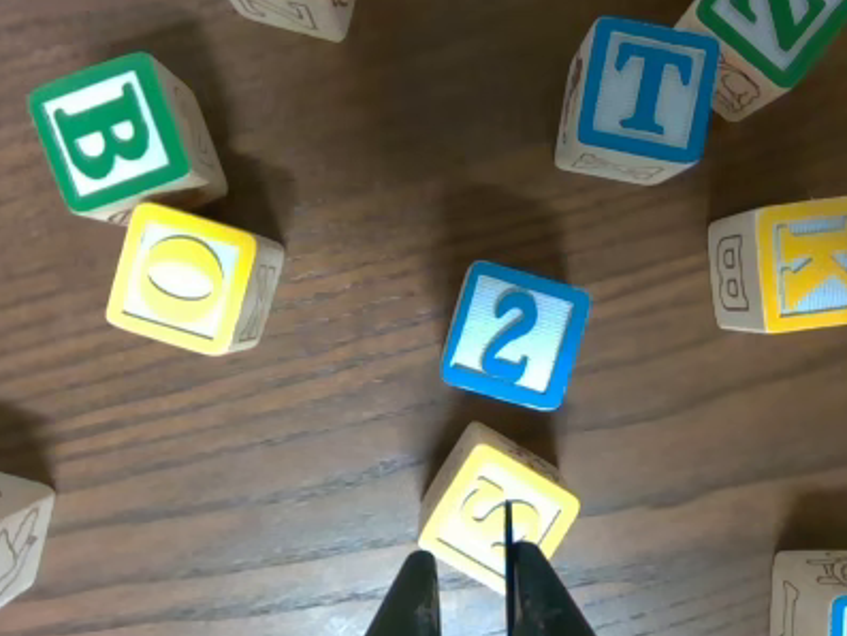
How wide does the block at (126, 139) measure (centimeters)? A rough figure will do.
Approximately 4 cm.

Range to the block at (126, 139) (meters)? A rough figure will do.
Its depth is about 0.16 m.

